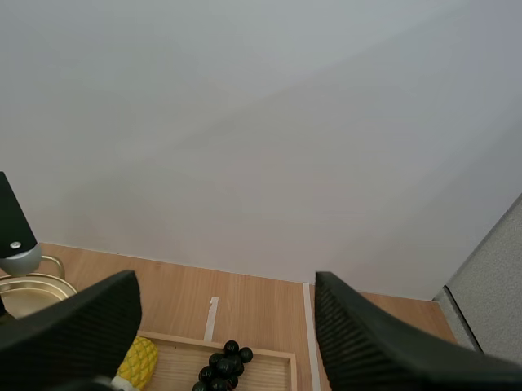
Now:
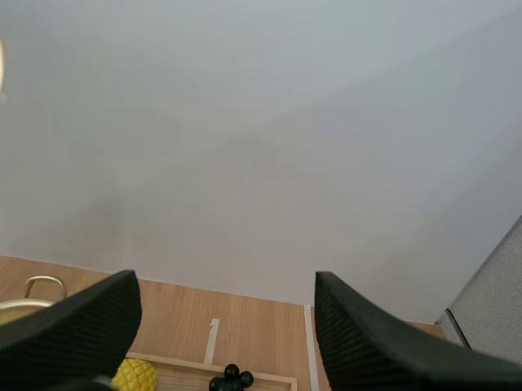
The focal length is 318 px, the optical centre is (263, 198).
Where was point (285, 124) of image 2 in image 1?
[284, 98]
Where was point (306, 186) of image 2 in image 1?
[305, 162]
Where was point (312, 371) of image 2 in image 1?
[311, 347]
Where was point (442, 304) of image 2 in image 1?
[440, 281]
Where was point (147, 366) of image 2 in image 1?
[147, 343]
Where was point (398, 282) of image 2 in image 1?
[397, 259]
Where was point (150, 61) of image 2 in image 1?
[142, 32]
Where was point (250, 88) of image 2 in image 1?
[247, 60]
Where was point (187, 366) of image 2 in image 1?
[187, 342]
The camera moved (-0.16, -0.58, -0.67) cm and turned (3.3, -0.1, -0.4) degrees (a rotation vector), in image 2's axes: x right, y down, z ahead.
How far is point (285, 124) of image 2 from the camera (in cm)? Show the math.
In image 1: (284, 98)
Lens distortion: small
Corrected for the turn = (284, 98) rotated by (-3.3, 0.1, 0.4) degrees = (285, 118)
Parallax in y = 118 − 124 = -6 px, too small to triangulate
Depth by eye ≈ 40.2 cm
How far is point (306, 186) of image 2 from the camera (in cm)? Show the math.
In image 1: (305, 162)
Lens distortion: small
Corrected for the turn = (305, 162) rotated by (-3.3, 0.1, 0.4) degrees = (306, 181)
Parallax in y = 181 − 186 = -5 px, too small to triangulate
Depth by eye ≈ 45.1 cm
